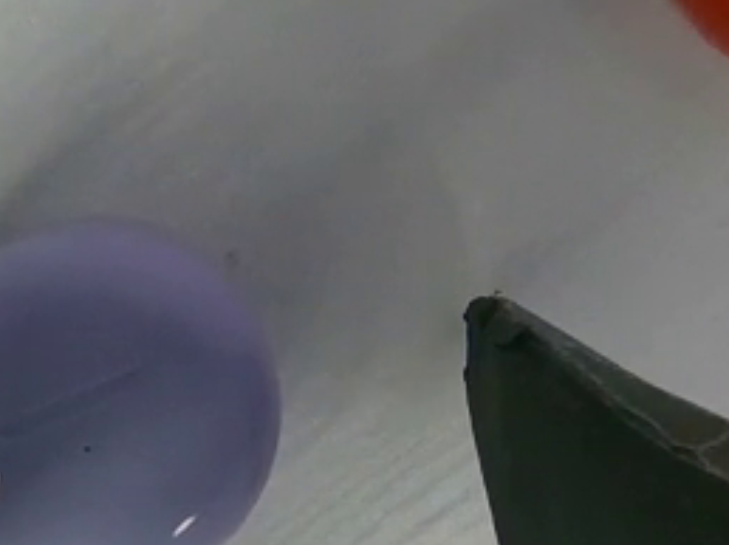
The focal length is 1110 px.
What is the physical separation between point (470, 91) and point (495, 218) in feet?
0.06

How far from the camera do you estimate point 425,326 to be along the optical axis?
15.7cm

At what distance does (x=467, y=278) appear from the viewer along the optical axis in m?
0.16

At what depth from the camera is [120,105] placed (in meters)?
0.14

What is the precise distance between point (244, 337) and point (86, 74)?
0.130 feet

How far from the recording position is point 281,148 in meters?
0.15

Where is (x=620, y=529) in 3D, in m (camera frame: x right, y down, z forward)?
(0.022, 0.022, 0.102)

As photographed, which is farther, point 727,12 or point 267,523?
point 267,523

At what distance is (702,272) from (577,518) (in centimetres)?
6.1

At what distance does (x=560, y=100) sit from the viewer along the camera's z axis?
0.15 meters

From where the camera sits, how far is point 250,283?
151 millimetres

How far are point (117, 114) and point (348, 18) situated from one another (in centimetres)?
3.3

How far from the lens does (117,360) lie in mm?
135

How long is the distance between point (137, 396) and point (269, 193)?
0.107 feet

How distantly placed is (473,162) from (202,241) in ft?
0.12

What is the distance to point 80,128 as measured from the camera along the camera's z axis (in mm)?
140

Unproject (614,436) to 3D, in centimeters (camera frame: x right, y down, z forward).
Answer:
(2.2, 1.4, 10.3)

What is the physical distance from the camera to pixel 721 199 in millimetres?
159

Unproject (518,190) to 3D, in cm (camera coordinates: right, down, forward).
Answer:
(2.0, -1.1, 15.3)
